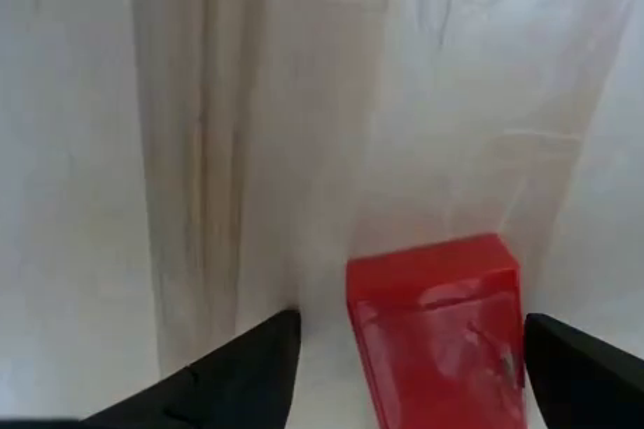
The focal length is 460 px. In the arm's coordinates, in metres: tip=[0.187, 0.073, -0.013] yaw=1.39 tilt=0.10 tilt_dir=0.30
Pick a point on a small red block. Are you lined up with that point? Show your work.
Small red block: at (440, 357)
Where the gripper would land: (414, 331)
Gap right in the picture ≈ 0.005 m
Gap up in the picture ≈ -0.001 m
Picture right, in the arm's axes = (cos(yaw), sin(yaw)) = (cos(1.39), sin(1.39)) = (0.180, 0.984)
Picture up, in the arm's axes = (-sin(yaw), cos(yaw)) = (-0.984, 0.180)
Move = gap right * picture right + gap up * picture up = 0.005 * (0.180, 0.984) + (-0.001) * (-0.984, 0.180) = (0.002, 0.005) m
Goal = tip + move = (0.187, 0.073) + (0.002, 0.005) = (0.189, 0.078) m
Length of the move = sqrt(0.002^2 + 0.005^2) = 0.005 m
Lined up (within 0.02 m)? 0.005 < 0.02, so yes
